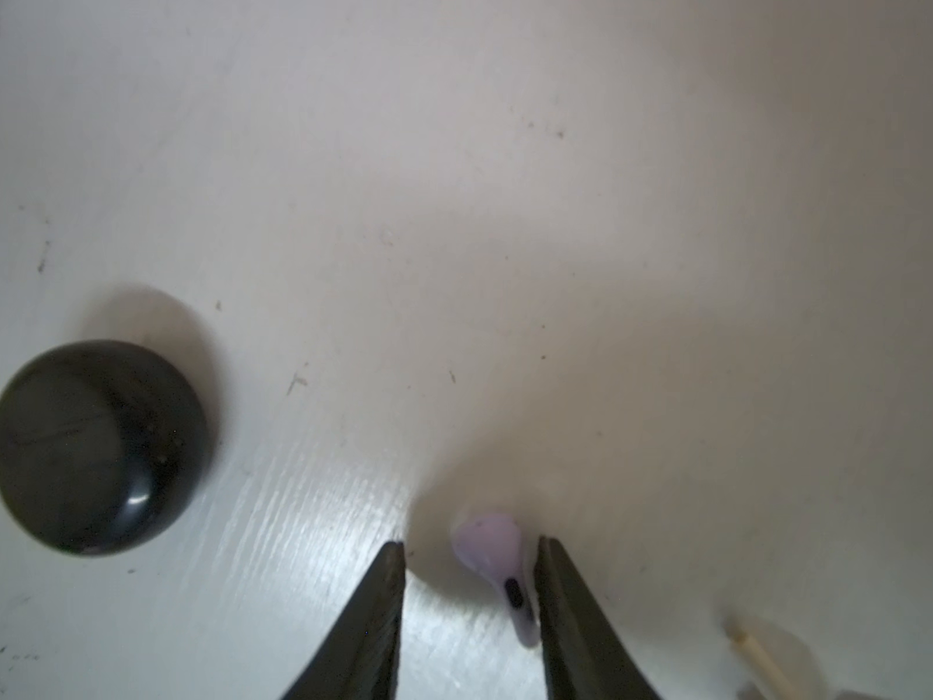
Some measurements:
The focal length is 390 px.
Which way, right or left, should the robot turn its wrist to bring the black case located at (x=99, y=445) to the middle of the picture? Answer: Left.
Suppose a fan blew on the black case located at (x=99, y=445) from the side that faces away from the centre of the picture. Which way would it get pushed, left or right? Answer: Right.
